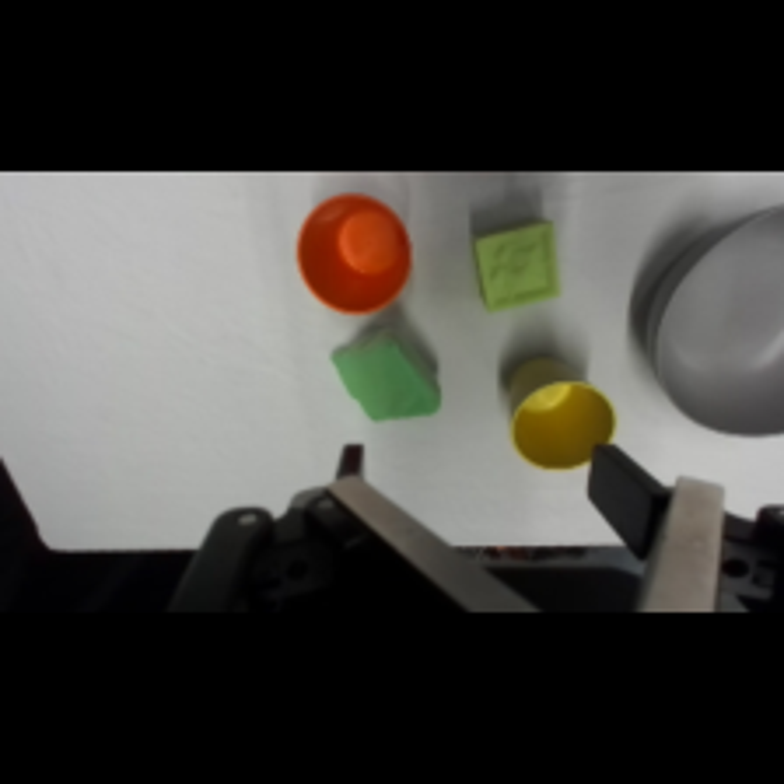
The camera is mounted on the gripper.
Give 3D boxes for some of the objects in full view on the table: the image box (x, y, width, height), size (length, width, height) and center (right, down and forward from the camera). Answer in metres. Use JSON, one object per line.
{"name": "green block", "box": [332, 332, 109, 88], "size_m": [0.080, 0.075, 0.059], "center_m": [-0.004, -0.017, 0.381]}
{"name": "orange cup", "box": [298, 196, 115, 119], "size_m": [0.082, 0.074, 0.071], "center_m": [-0.026, -0.109, 0.335]}
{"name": "yellow cup", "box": [511, 357, 105, 112], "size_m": [0.083, 0.078, 0.081], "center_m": [0.141, 0.012, 0.370]}

